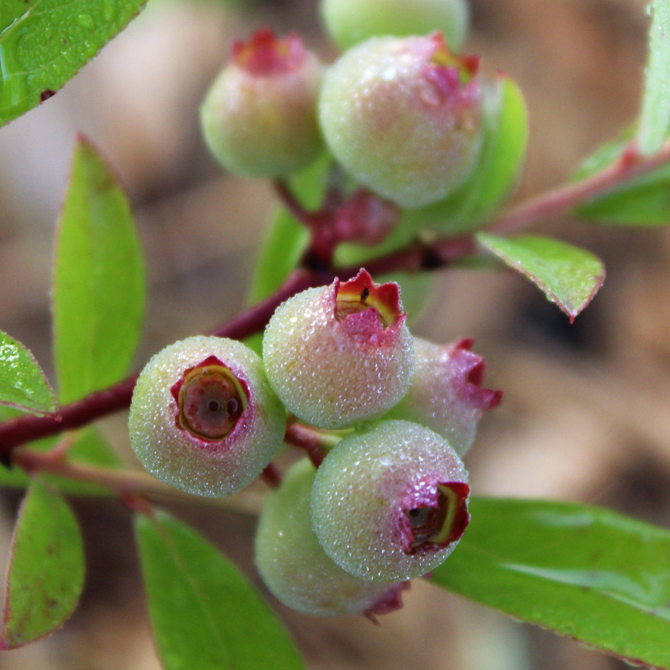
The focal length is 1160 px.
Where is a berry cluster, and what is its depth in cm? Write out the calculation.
Location: (347, 420)
Opposite edges: (159, 353), (467, 516)
Size in pixels = sqrt((467 - 159)^2 + (516 - 353)^2) = 348 px
Actual size ≈ 2.1 cm
Depth = focal length * actual size / size in pixels = 1160 * 2.1 / 348 = 7.0 cm
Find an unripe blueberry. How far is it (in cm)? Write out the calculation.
Location: (403, 117)
Opposite edges: (357, 44), (451, 192)
Size in pixels = sqrt((451 - 357)^2 + (192 - 44)^2) = 175 px
Actual size ≈ 1.3 cm
Depth = focal length * actual size / size in pixels = 1160 * 1.3 / 175 = 8.6 cm
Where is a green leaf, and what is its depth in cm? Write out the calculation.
Location: (95, 281)
Opposite edges: (91, 146), (93, 389)
Size in pixels = sqrt((93 - 91)^2 + (389 - 146)^2) = 243 px
Actual size ≈ 2.1 cm
Depth = focal length * actual size / size in pixels = 1160 * 2.1 / 243 = 10.0 cm
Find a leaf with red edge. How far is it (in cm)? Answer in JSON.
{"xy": [552, 267], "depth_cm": 8.2}
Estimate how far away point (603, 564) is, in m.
0.089
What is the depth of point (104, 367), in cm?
10.4
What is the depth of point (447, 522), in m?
0.071
